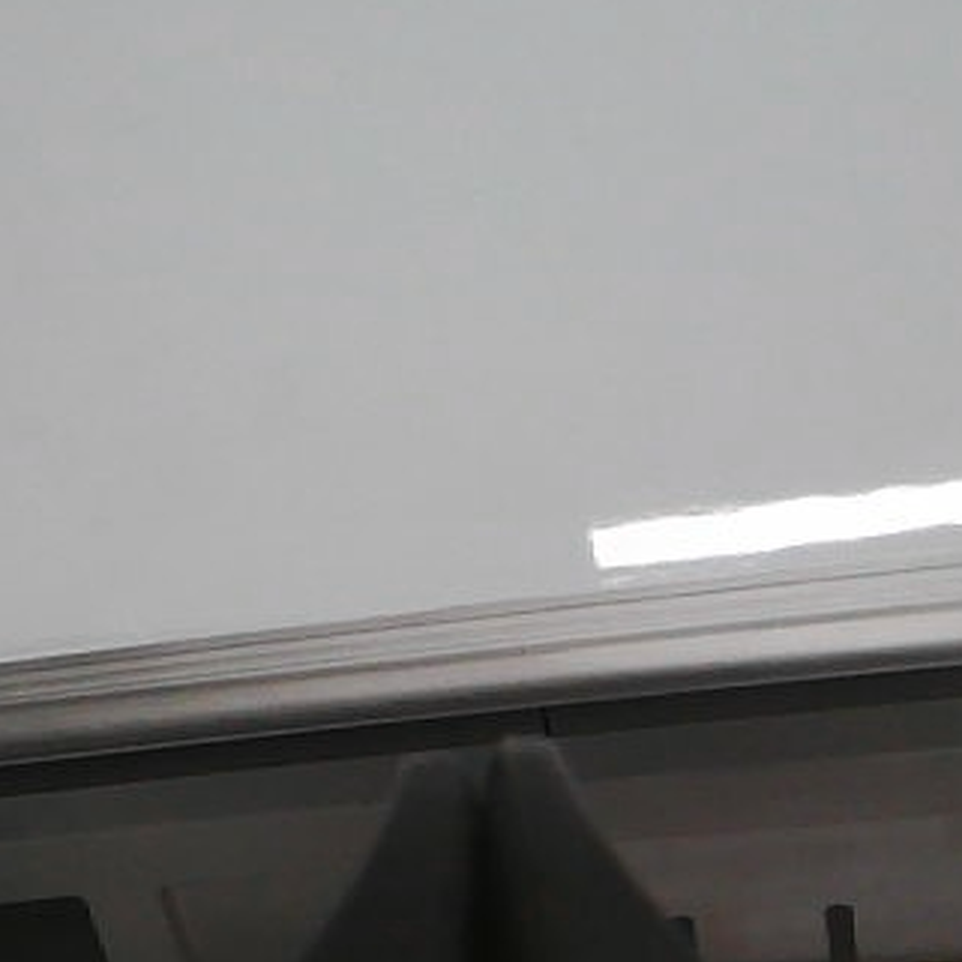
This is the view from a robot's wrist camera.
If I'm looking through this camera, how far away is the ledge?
296 mm.
